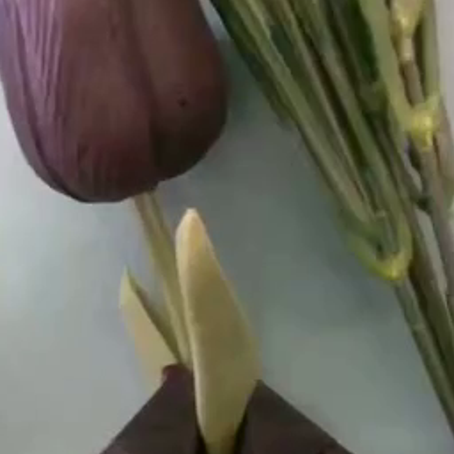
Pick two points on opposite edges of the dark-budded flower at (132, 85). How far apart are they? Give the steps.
True size ≈ 3.3 cm
Edge pixels: (2, 85), (227, 85)
Apparent size = 227 - 2 = 225 px
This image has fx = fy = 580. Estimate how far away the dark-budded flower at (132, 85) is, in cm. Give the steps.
Depth = focal length * true size / apparent size = 580 * 3.3 / 225 = 8.5 cm
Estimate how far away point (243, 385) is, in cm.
8.8
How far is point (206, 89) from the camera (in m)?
0.083
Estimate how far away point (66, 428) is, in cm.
12.7
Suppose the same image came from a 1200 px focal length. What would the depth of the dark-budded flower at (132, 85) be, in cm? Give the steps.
Depth = focal length * true size / apparent size = 1200 * 3.3 / 225 = 17.6 cm
